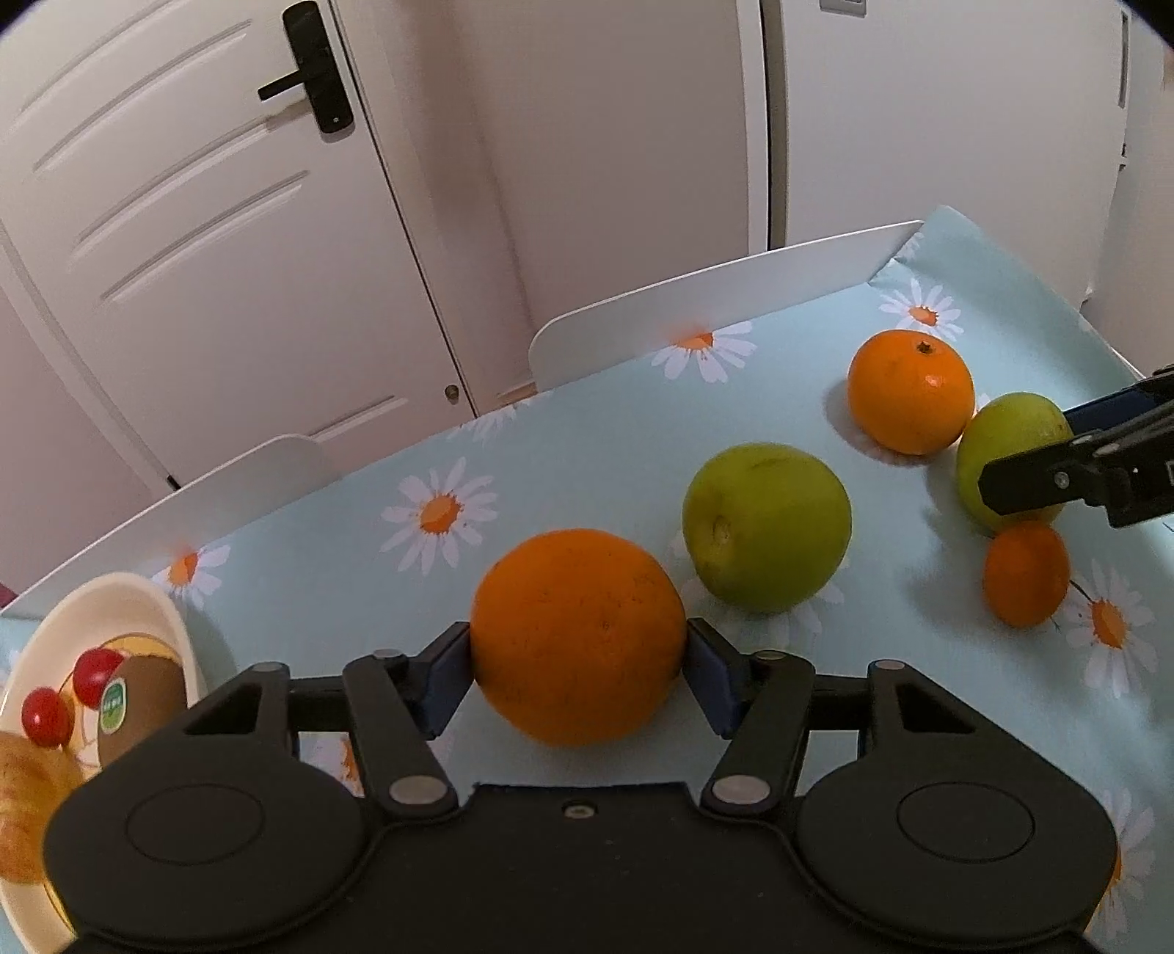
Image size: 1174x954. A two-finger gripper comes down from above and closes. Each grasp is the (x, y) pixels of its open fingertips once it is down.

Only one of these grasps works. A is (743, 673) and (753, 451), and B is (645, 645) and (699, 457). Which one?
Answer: A

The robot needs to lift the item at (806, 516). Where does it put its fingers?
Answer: [[659, 533], [861, 575]]

